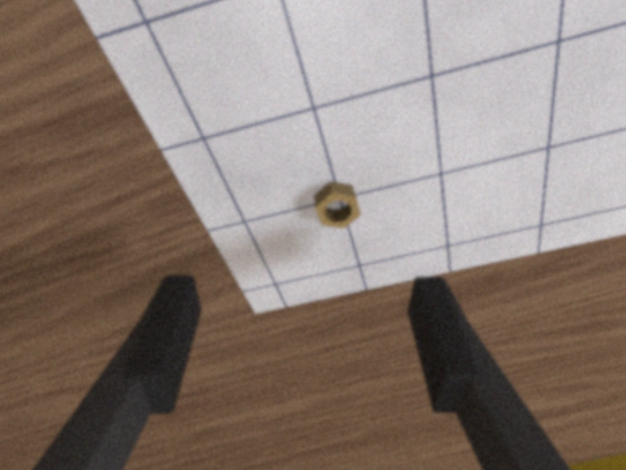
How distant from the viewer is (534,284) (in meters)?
0.200

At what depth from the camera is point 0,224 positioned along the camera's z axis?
0.516ft

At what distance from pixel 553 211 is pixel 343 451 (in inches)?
9.67

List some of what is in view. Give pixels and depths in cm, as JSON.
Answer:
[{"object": "nut", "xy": [341, 213], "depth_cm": 15.7}]

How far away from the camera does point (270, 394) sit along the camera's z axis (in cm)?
25.9

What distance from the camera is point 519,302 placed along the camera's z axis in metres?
0.209

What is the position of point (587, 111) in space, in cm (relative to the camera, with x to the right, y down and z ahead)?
(9.8, -4.5, 13.5)

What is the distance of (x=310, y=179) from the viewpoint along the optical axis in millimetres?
149

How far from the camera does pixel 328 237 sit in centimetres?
17.0

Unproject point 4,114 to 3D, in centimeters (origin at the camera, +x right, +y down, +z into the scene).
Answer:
(-10.4, -4.1, 12.6)

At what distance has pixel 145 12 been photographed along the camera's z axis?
106 mm

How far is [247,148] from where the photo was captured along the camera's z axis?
0.138 meters
